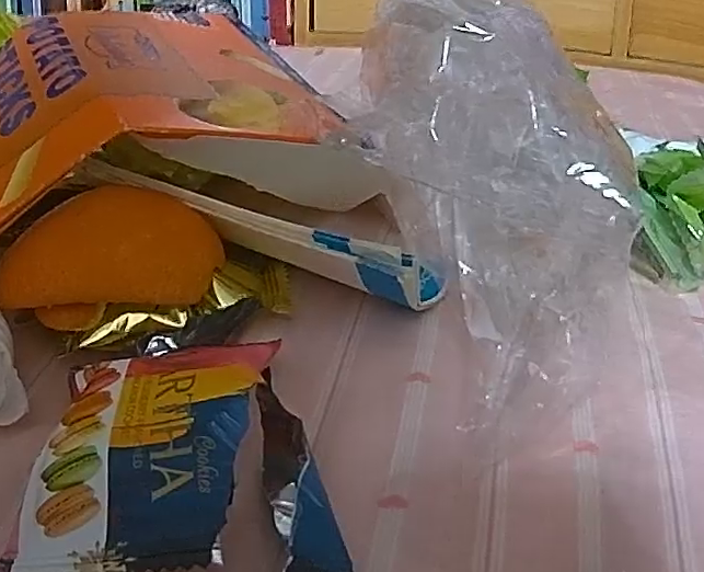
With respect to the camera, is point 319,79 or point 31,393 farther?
point 319,79

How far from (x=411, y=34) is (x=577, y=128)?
5.1 cm

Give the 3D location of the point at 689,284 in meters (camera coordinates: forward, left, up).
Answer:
(0.264, -0.115, 0.003)

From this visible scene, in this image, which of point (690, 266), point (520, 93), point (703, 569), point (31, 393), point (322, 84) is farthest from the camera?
point (322, 84)

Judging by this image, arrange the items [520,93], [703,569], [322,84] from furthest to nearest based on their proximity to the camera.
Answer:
[322,84] → [520,93] → [703,569]

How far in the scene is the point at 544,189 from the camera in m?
0.173

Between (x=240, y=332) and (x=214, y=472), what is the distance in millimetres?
85

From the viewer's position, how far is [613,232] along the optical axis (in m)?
0.167

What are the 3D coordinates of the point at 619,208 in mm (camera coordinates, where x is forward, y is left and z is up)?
(165, -56, 17)

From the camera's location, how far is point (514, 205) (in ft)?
0.584

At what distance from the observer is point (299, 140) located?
9.61 inches

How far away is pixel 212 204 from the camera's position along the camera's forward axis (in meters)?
0.231

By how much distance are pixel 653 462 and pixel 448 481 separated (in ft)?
0.170

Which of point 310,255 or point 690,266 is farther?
point 690,266

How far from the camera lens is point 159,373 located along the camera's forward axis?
7.27 inches

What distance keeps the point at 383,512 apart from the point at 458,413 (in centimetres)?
4.1

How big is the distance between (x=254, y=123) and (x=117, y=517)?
13.2 centimetres

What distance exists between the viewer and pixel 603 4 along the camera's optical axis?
1.910 ft

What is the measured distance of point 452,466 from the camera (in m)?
0.186

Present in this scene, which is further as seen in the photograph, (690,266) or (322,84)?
(322,84)

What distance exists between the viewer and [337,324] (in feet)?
0.786

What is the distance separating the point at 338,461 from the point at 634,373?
3.56 inches

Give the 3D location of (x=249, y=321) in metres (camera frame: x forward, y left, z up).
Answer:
(0.239, 0.030, -0.010)
